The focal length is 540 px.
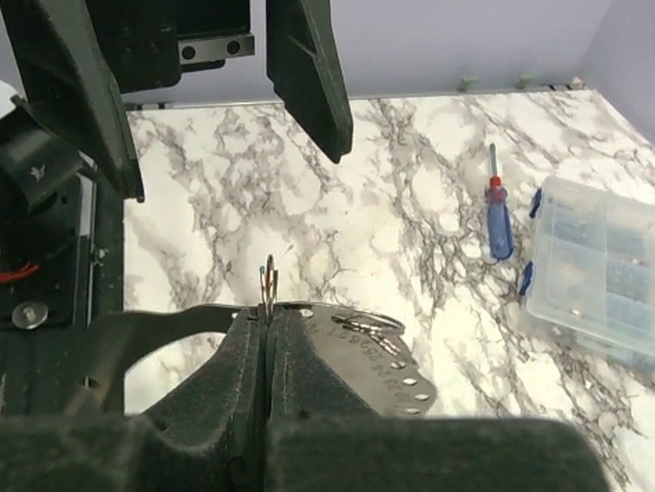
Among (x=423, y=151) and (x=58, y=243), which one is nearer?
(x=58, y=243)

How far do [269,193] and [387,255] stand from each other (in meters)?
0.152

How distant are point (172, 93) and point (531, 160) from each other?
1.605 ft

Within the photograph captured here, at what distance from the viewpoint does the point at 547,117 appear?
0.791 metres

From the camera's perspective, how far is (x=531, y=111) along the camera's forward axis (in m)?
0.794

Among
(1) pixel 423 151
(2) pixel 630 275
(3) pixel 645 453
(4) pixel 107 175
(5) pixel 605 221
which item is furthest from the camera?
(1) pixel 423 151

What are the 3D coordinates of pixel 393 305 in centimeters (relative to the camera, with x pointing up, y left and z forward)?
(-5.7, -6.3, 52.7)

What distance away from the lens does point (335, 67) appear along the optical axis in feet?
0.599

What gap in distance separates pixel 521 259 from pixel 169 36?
18.65 inches

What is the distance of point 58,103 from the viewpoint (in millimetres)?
180

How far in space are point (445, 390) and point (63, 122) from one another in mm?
384

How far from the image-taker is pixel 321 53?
181 millimetres

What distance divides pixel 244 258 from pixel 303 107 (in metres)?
0.361

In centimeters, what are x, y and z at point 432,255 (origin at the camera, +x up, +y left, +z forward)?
(-1.0, -11.0, 57.6)

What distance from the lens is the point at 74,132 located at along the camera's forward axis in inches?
7.01

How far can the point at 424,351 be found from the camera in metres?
0.494

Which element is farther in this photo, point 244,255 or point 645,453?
point 244,255

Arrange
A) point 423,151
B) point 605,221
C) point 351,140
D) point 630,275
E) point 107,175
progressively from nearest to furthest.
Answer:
point 107,175 → point 351,140 → point 630,275 → point 605,221 → point 423,151

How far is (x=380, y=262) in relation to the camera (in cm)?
56.1

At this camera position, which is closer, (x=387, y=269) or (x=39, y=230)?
(x=39, y=230)

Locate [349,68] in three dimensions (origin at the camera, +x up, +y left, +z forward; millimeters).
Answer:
(258, -32, 796)

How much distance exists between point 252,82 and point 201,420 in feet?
2.457

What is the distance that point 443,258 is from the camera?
0.577 meters
